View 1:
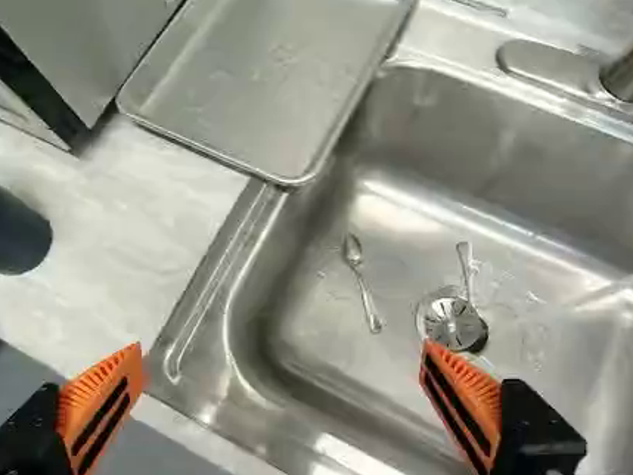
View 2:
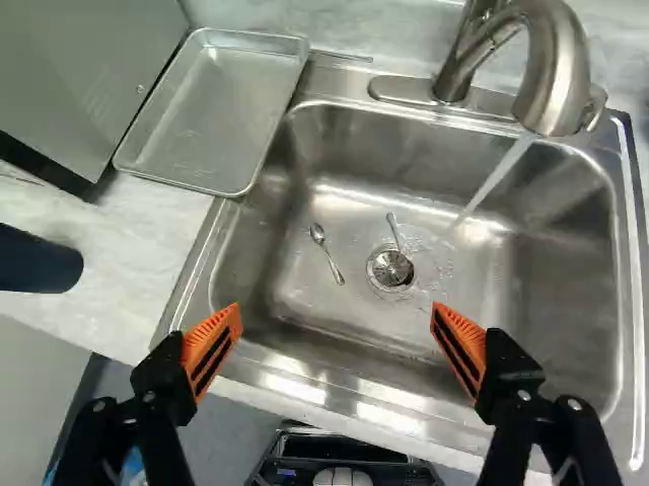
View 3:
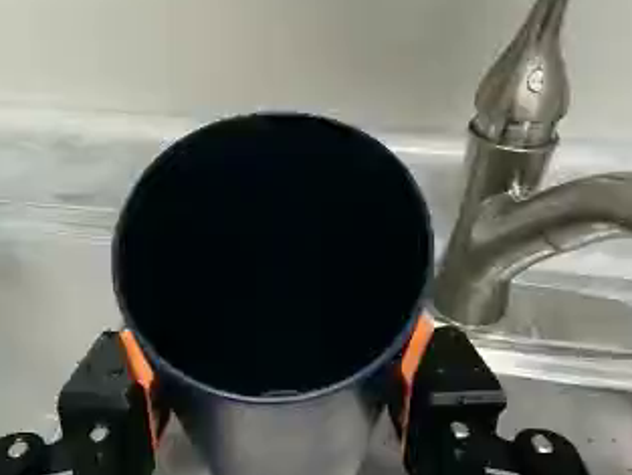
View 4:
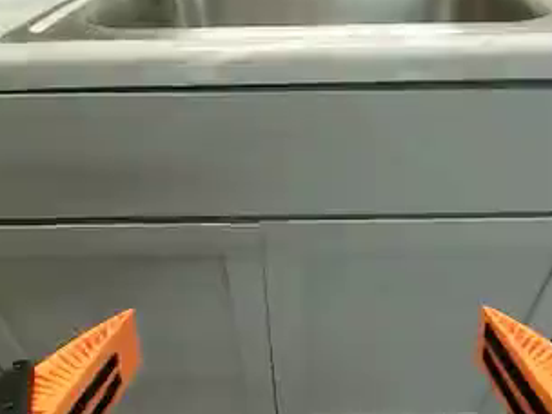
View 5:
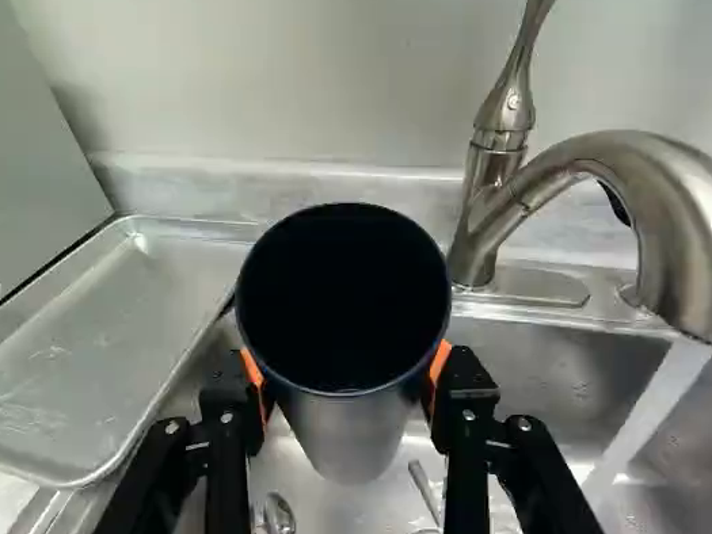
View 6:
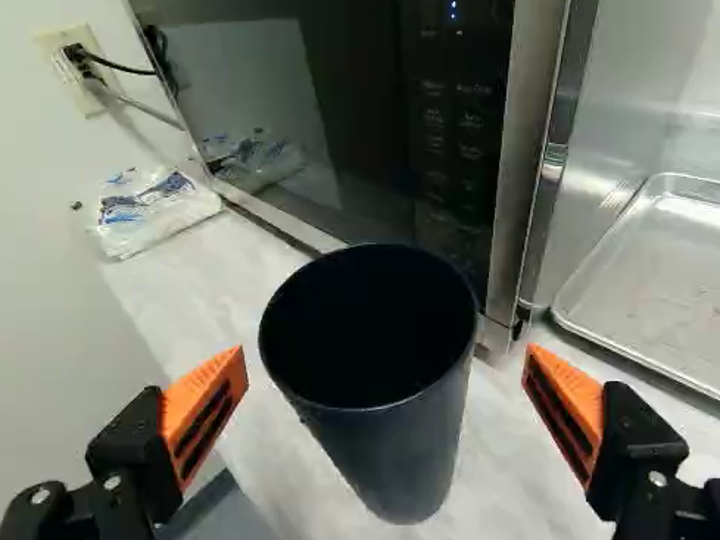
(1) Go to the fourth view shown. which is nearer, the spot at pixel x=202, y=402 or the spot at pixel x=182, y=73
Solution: The spot at pixel x=182, y=73.
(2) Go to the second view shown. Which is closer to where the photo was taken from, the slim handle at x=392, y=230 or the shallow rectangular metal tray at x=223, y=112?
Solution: The shallow rectangular metal tray.
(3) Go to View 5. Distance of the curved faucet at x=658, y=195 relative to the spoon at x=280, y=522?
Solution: 0.440 metres.
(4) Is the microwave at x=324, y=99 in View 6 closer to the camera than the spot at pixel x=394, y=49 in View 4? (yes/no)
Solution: Yes.
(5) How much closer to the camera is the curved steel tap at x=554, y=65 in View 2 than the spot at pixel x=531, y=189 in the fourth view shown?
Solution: 0.272 metres.
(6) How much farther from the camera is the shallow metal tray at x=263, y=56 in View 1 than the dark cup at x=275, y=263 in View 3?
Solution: 0.234 metres.
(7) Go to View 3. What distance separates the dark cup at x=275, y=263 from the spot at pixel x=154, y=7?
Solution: 0.268 metres.
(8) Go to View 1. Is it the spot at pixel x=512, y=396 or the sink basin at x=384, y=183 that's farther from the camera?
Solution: The sink basin at x=384, y=183.
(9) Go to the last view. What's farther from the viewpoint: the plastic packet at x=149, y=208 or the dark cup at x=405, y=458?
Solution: The plastic packet.
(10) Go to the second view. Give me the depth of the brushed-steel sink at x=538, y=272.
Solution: 0.417 metres.
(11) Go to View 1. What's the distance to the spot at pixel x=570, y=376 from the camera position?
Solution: 0.508 metres.
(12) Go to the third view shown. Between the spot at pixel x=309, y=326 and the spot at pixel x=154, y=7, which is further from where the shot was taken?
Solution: The spot at pixel x=154, y=7.
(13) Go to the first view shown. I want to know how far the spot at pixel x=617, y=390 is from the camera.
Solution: 0.489 metres.
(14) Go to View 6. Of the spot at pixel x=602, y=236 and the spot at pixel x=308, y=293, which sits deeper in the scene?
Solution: The spot at pixel x=602, y=236.
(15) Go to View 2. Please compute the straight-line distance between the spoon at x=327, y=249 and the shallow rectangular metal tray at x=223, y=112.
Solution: 0.322 metres.
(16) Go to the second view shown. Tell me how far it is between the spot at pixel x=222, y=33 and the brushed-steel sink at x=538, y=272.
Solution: 0.713 metres.
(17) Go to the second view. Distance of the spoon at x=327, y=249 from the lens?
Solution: 0.552 metres.
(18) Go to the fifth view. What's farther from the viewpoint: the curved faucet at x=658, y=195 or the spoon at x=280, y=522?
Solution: The spoon.
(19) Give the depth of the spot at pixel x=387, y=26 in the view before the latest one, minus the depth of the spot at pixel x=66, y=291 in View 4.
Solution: -0.222 metres.
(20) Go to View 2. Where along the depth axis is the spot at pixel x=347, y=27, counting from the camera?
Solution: 0.397 metres.
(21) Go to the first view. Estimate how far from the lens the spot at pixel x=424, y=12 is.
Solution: 0.444 metres.
